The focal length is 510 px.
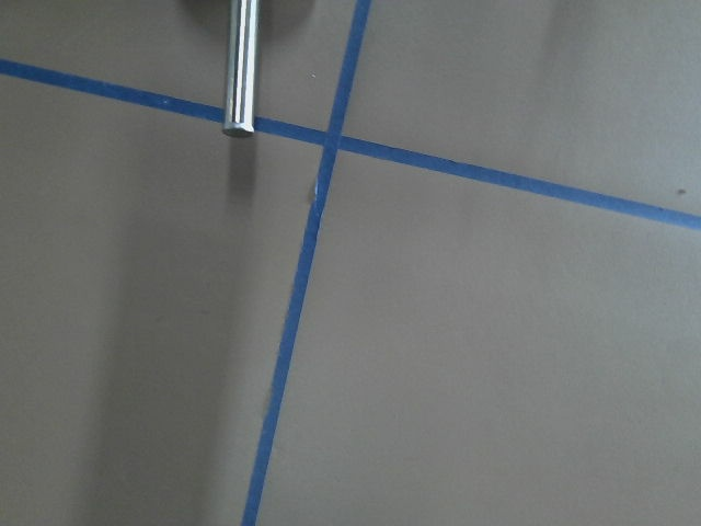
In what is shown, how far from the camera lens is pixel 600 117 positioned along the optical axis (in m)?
0.37

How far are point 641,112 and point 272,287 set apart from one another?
297 millimetres

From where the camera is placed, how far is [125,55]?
0.35m

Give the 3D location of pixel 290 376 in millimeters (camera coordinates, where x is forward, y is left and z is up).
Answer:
(365, 44, -83)

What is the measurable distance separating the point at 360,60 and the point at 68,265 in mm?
250

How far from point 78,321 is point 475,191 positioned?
0.971 feet

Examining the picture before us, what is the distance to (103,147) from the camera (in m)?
0.35

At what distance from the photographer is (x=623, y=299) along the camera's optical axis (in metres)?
0.38

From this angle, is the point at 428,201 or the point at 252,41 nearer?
the point at 252,41

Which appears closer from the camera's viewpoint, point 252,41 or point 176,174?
point 252,41

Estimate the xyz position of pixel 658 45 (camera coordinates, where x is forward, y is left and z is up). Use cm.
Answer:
(36.7, -22.4, 15.7)

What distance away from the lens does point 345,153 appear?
359 millimetres

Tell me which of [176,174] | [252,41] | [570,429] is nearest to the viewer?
[252,41]

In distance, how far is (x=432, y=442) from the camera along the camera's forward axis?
1.220 feet

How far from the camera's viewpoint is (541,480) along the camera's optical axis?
0.38 m

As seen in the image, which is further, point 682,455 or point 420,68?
point 682,455

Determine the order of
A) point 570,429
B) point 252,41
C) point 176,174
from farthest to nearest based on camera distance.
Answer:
point 570,429 → point 176,174 → point 252,41

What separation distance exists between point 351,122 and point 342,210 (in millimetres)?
63

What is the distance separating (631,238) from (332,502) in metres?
0.29

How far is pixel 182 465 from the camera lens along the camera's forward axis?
36.3 centimetres

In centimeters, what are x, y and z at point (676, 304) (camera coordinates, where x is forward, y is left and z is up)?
(37.8, -24.2, -3.2)

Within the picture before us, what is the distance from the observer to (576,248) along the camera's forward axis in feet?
1.22

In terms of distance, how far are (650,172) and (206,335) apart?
1.127ft
